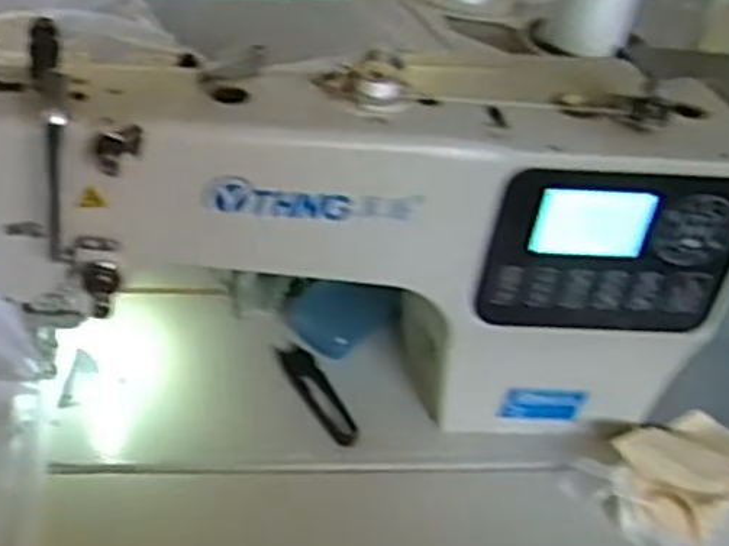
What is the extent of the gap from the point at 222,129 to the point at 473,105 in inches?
5.84

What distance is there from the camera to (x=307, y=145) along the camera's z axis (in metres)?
0.52

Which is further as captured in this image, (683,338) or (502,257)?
(683,338)

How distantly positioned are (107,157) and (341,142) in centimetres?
12.8

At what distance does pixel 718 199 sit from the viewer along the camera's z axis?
580 millimetres

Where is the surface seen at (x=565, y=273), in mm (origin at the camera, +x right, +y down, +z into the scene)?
(115, 1, 583)

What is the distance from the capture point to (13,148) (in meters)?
0.48

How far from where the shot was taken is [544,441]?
662 mm

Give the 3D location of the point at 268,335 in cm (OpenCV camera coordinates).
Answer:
(-7.5, 4.8, 71.2)

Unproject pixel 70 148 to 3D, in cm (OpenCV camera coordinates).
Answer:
(-15.8, -6.8, 48.0)

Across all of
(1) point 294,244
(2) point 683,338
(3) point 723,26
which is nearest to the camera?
(1) point 294,244

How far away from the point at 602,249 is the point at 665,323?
0.281 feet

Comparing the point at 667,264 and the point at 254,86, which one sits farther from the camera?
the point at 667,264

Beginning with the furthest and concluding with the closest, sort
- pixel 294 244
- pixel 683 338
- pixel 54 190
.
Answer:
pixel 683 338
pixel 294 244
pixel 54 190

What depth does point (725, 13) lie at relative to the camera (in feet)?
2.99

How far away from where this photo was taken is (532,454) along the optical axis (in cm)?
66.1

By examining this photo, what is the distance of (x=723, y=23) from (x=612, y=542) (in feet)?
1.69

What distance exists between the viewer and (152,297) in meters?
0.73

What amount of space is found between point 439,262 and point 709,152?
6.18 inches

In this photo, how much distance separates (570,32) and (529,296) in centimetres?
45.0

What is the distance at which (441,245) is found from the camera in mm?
574

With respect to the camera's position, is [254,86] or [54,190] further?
[254,86]

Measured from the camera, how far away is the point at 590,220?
55.9cm
